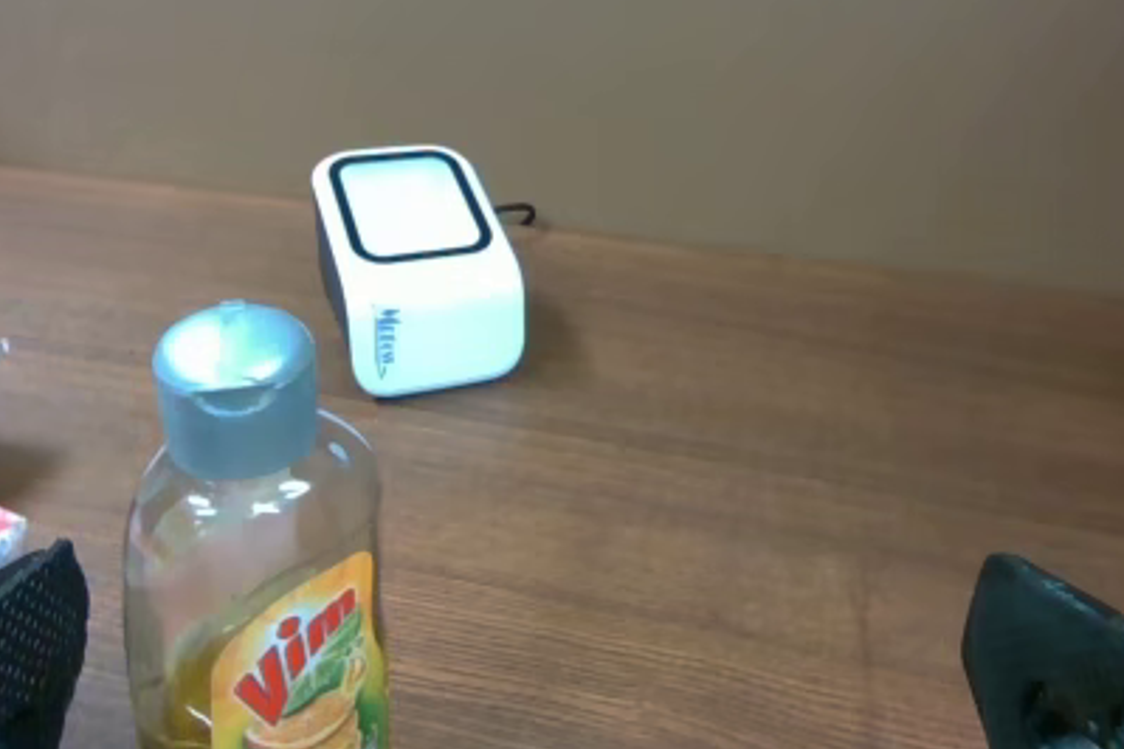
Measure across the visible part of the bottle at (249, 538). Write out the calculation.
Actual size ≈ 5.4 cm
Opposite edges: (126, 543), (377, 533)
Size in pixels = √((377 − 126)² + (543 − 533)²) = 251 px
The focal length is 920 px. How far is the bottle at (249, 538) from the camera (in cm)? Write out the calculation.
Depth = focal length × actual size / size in pixels = 920 × 5.4 / 251 = 19.8 cm
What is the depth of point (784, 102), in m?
0.576
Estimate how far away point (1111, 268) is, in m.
0.585
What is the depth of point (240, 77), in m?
0.639
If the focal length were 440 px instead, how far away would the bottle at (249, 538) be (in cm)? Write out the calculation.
Depth = focal length × actual size / size in pixels = 440 × 5.4 / 251 = 9.5 cm
